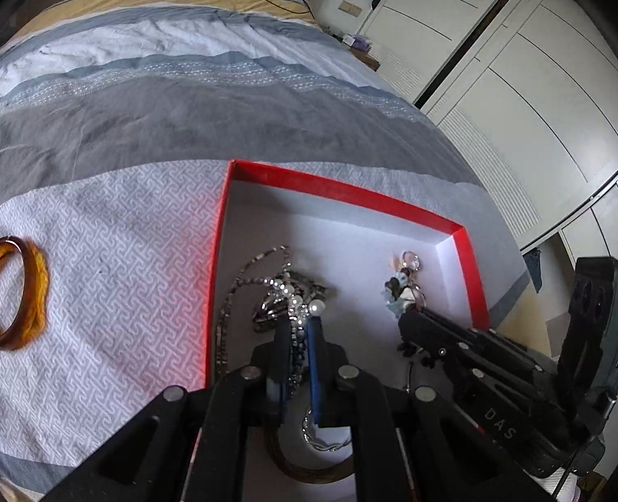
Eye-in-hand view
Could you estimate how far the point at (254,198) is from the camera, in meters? 0.150 m
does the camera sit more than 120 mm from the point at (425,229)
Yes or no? yes
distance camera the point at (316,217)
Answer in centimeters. 17.4 cm
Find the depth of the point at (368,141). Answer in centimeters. 26.3 cm
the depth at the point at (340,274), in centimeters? 16.5 cm
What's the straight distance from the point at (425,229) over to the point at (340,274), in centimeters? 9.5 cm
